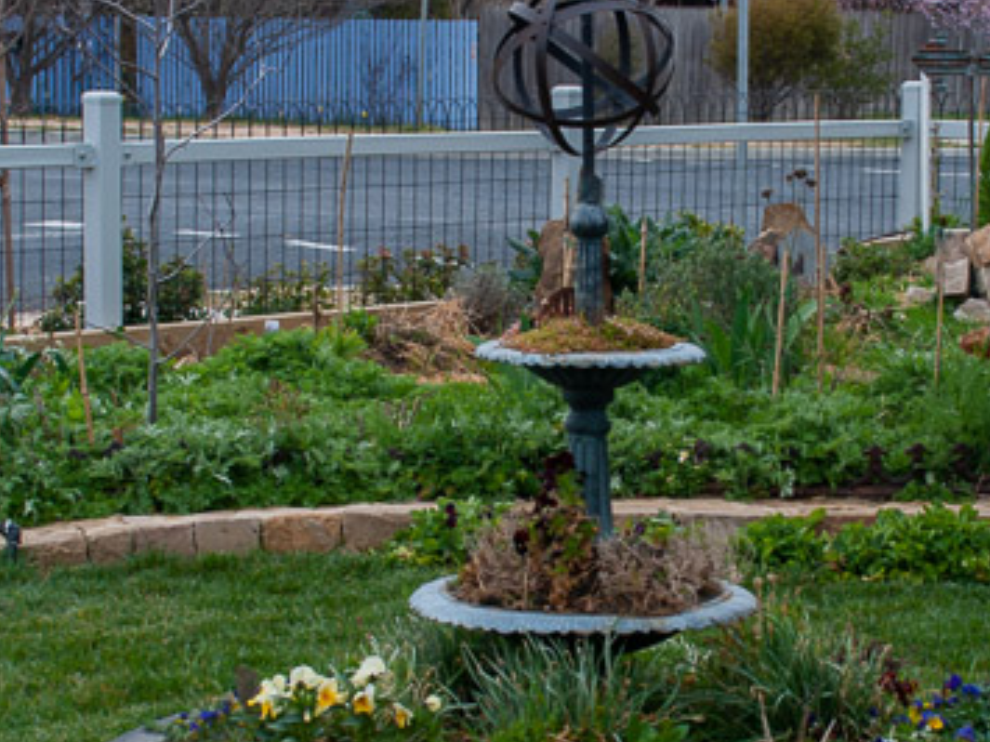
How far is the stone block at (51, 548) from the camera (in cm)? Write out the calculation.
Edges: (22, 547), (88, 543)
Actual span ≈ 21.2 cm
Apparent span = √((88 - 22)² + (547 - 543)²) = 66 px
Focal length ≈ 2080 px
Depth = focal length × actual span / apparent span = 2080 × 21.2 / 66 = 668.1 cm
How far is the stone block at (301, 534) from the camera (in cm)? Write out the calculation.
Edges: (261, 531), (342, 531)
Actual span ≈ 27.3 cm
Apparent span = 342 - 261 = 81 px
Depth = focal length × actual span / apparent span = 2080 × 27.3 / 81 = 701.0 cm
